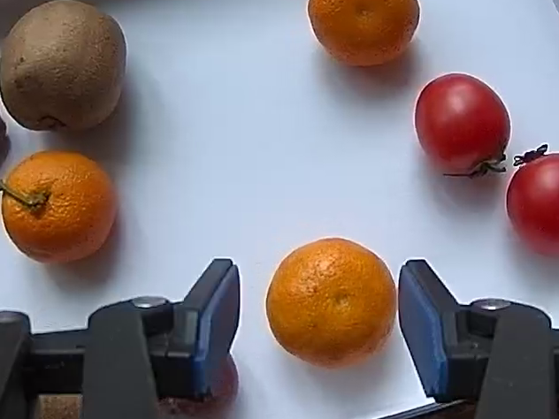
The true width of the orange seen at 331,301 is 1.7 inches.
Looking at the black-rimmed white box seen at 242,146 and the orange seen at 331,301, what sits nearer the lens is the orange.
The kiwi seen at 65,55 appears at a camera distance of 8.9 inches.
